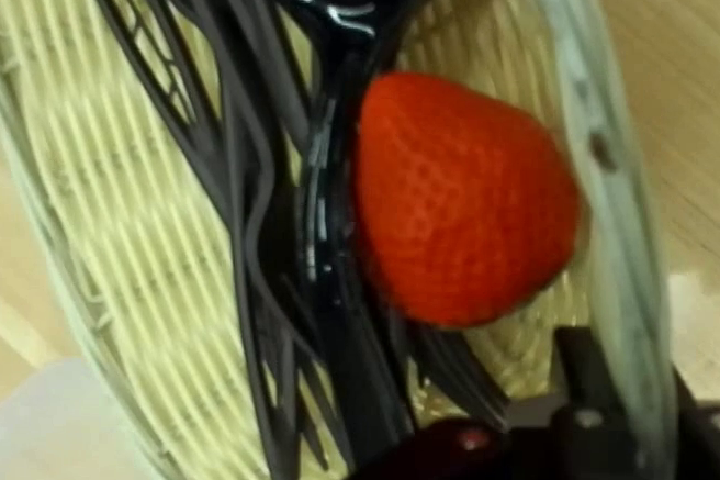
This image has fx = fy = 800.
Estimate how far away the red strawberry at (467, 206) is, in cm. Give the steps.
Real size ~ 4.8 cm
Edges: (462, 328), (472, 90)
Apparent size = sqrt((472 - 462)**2 + (328 - 90)**2) = 238 px
Depth = focal length * real size / apparent size = 800 * 4.8 / 238 = 16.1 cm
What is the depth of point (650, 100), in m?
0.216
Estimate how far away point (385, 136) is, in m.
0.158
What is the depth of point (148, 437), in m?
0.220
